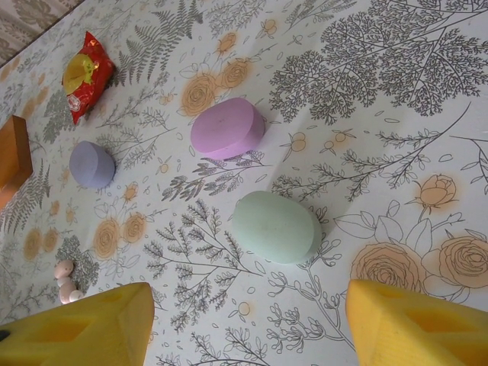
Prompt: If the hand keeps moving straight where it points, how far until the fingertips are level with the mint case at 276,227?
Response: Close to 0.085 meters.

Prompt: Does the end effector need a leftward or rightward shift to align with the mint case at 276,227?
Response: Right, that's it.

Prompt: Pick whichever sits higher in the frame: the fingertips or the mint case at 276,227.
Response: In the frame, the mint case at 276,227 appears higher than the fingertips.

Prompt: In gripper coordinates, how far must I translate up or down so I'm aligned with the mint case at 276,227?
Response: It's 0.031 meters down in the gripper's frame.

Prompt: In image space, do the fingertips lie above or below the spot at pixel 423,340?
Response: In the frame, the fingertips are above the spot at pixel 423,340.

